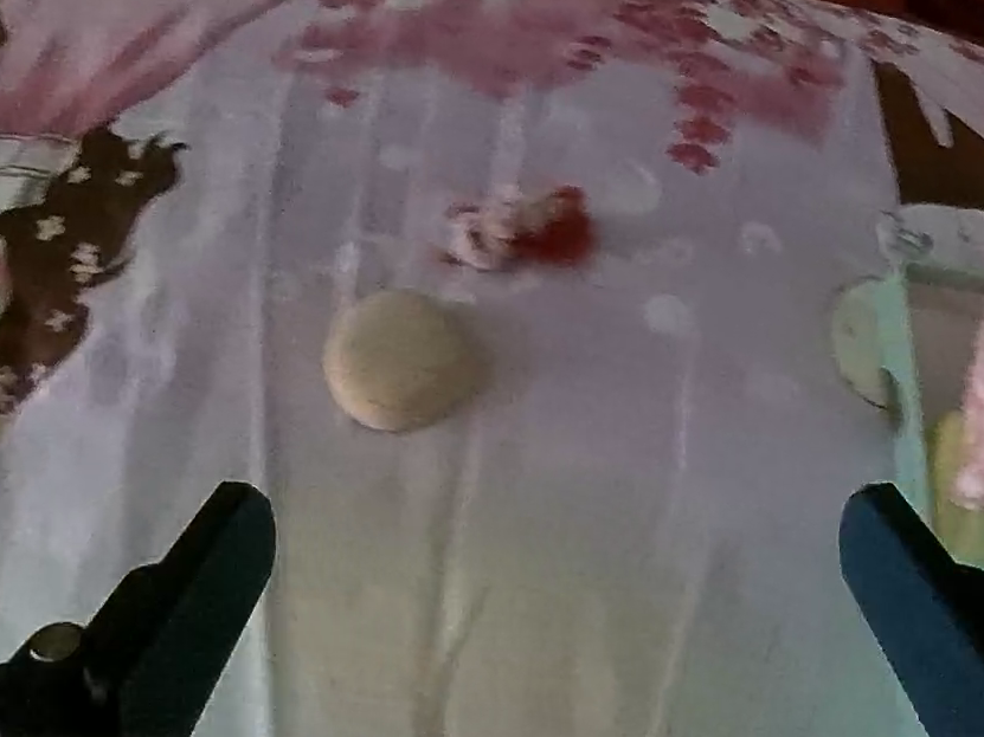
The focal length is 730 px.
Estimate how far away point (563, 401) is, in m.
0.26
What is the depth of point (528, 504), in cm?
23.4
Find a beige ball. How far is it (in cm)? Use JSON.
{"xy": [400, 360], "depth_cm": 24.1}
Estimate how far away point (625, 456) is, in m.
0.25
